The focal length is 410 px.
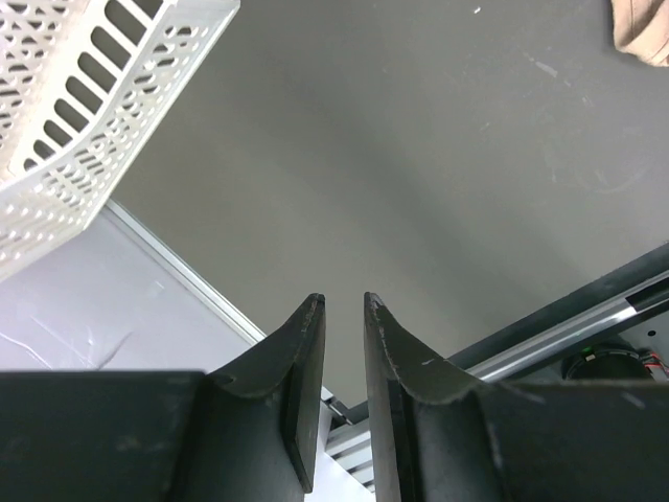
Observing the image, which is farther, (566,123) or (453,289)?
(453,289)

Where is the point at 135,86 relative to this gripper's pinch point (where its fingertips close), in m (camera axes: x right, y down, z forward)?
(-0.124, -0.119, 0.095)

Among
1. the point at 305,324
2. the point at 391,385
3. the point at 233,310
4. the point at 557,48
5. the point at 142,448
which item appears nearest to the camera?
the point at 142,448

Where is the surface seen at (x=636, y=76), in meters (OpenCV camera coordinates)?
(0.193, -0.114, 0.263)

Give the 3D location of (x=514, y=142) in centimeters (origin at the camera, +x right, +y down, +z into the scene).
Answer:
(12.6, -7.9, 29.3)

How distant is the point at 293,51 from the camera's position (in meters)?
0.29

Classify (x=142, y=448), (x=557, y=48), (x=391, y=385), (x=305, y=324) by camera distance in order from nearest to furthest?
1. (x=142, y=448)
2. (x=391, y=385)
3. (x=305, y=324)
4. (x=557, y=48)

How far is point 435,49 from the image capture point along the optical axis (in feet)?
0.90

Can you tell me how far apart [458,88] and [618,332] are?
0.25m

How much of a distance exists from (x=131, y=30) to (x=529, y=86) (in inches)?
11.26

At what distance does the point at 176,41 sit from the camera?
0.798 feet

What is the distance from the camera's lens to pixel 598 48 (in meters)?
0.26

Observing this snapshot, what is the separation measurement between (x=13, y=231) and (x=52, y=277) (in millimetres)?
105

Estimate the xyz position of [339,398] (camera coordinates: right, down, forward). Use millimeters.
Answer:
(-1, 162, 447)

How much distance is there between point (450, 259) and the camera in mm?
346

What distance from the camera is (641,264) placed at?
32.4 centimetres

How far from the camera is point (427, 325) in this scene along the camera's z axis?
38.2cm

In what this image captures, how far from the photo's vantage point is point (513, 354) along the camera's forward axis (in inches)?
15.40

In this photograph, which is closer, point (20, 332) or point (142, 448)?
point (142, 448)

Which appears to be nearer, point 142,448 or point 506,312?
point 142,448

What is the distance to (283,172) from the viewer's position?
0.33 meters

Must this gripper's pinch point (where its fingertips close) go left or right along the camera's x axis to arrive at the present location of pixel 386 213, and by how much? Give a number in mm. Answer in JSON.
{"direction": "right", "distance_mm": 37}

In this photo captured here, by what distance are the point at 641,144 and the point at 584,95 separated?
0.06 metres

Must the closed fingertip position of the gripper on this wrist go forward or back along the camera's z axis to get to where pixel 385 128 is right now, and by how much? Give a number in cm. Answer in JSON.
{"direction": "forward", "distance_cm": 15.4}

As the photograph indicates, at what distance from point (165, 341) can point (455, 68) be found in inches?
14.22

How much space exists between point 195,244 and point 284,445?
0.34 m

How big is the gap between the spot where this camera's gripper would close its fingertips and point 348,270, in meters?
0.22
